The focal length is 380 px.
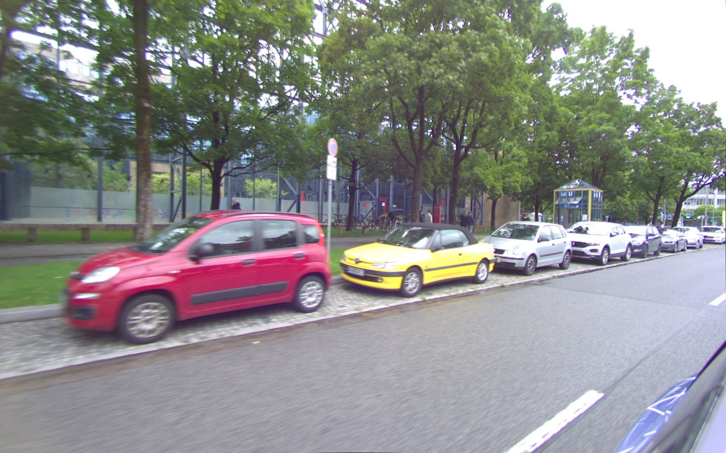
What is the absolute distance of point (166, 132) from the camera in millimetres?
17591

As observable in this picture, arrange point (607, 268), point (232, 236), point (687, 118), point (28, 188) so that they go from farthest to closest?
point (687, 118)
point (28, 188)
point (607, 268)
point (232, 236)

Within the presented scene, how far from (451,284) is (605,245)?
838 cm

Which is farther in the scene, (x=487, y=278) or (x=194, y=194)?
(x=194, y=194)

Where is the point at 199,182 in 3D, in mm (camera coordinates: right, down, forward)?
(-10883, -2637, 25784)

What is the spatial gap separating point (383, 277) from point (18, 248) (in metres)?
10.9

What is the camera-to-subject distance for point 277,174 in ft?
78.7

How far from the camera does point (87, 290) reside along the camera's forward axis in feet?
13.5

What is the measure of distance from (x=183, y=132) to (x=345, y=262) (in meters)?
12.1

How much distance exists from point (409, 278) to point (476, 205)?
3724cm

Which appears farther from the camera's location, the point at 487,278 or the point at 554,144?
the point at 554,144

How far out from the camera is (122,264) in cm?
426

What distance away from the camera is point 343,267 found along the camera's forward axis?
7.86m

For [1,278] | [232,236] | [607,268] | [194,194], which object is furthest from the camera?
[194,194]

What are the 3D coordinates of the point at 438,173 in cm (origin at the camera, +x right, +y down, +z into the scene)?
(530, -307, 2474)

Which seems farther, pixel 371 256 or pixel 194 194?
pixel 194 194

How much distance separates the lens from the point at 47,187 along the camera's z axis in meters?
20.6

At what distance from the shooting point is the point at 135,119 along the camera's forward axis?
7655 millimetres

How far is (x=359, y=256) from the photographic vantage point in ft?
24.2

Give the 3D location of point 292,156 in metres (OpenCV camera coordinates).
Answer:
(-3.23, -3.10, 18.30)

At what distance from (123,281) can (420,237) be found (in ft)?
21.6

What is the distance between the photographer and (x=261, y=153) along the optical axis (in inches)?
717

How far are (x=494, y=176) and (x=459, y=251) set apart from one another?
1772 cm
